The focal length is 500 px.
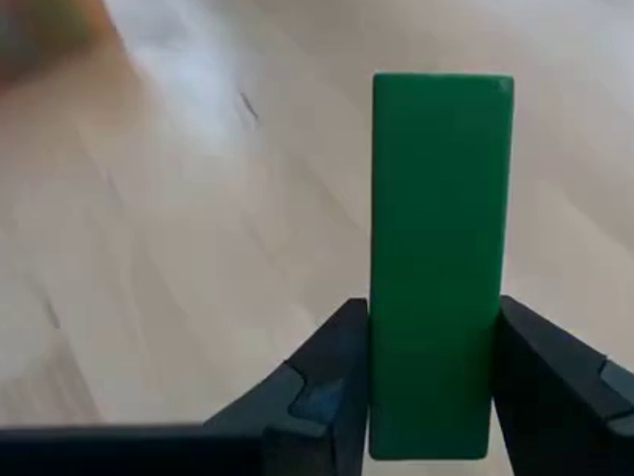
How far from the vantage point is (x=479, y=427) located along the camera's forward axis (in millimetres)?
96

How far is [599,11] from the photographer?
0.30 meters

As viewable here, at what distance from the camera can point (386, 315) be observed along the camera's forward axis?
9.5 cm

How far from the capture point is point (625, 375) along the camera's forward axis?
64mm

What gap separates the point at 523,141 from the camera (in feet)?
0.85

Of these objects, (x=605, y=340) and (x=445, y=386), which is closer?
(x=445, y=386)

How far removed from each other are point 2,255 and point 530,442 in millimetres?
273

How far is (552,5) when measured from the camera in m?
0.31

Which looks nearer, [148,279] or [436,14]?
[148,279]

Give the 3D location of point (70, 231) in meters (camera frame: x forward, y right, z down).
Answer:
(0.273, -0.122, -0.003)

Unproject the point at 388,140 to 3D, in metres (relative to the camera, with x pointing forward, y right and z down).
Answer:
(0.090, 0.013, -0.018)

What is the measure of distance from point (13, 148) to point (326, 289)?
205 millimetres

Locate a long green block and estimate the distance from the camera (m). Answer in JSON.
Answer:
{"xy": [436, 251], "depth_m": 0.092}

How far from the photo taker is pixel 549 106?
0.880 ft

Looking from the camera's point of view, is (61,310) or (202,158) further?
(202,158)

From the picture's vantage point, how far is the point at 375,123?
0.09m

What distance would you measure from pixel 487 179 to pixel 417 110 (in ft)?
0.06

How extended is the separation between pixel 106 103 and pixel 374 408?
28.3 centimetres
